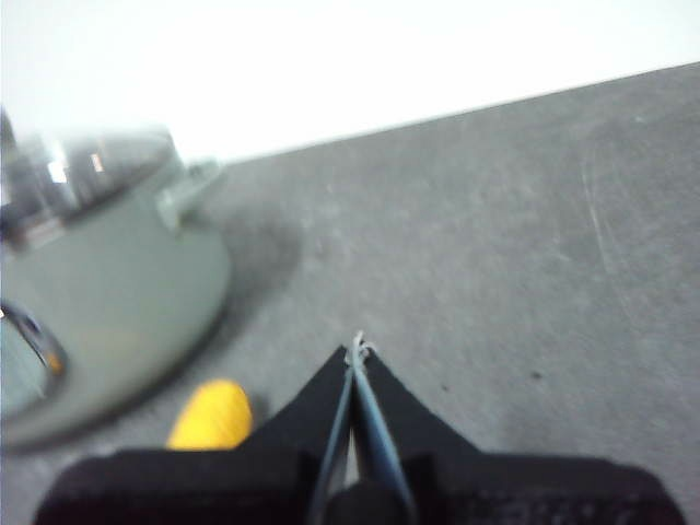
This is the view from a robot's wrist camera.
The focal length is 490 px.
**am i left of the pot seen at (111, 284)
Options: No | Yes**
No

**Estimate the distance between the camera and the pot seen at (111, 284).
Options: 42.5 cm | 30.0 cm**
30.0 cm

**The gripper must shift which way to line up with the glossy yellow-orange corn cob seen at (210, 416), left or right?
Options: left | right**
left

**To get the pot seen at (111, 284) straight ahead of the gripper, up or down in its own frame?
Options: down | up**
down

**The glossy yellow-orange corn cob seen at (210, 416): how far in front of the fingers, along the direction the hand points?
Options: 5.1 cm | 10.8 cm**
10.8 cm

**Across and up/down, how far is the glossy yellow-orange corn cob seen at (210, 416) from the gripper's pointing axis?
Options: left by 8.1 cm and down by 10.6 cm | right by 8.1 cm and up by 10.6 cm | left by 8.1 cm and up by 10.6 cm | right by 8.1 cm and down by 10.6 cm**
left by 8.1 cm and down by 10.6 cm

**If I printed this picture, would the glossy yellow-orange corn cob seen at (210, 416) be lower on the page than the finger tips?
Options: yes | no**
yes

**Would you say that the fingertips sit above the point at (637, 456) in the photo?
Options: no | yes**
yes

